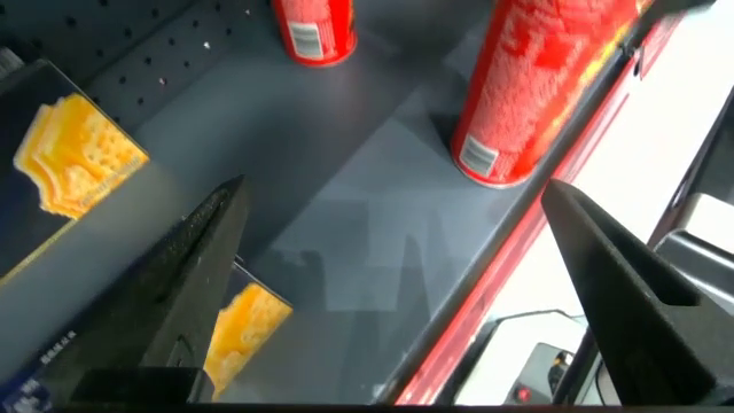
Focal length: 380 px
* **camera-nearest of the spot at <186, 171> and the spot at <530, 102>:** spot at <530, 102>
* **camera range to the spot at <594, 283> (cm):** 9.6
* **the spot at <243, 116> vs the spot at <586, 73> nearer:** spot at <586, 73>
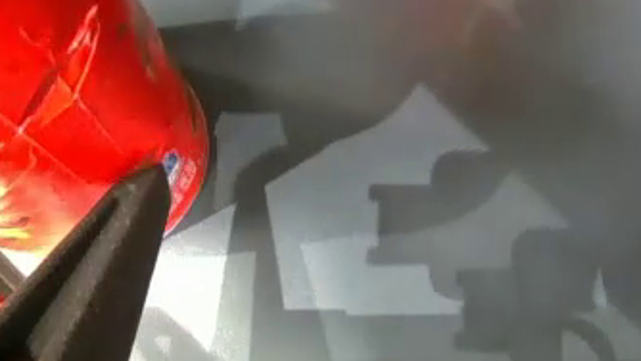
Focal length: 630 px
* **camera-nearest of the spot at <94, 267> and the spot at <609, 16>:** spot at <94, 267>
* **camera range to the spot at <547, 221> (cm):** 20.1
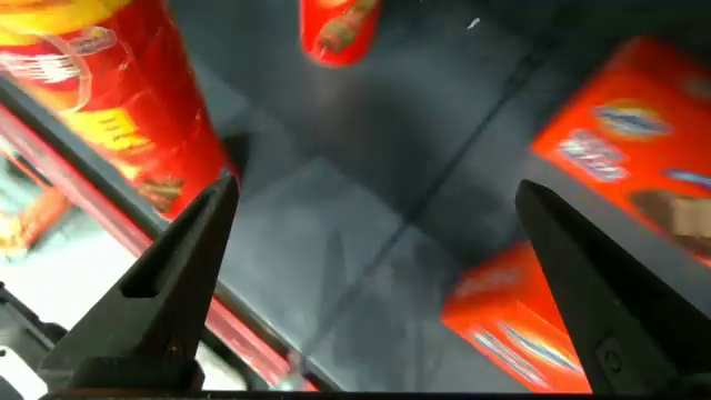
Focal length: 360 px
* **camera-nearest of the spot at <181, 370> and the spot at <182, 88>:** spot at <181, 370>
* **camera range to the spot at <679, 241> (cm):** 29.1
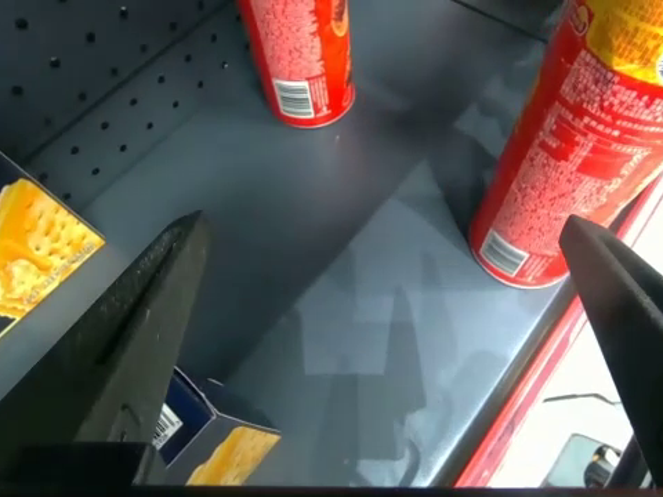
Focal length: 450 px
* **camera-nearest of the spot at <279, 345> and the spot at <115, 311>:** spot at <115, 311>
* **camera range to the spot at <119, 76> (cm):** 28.9
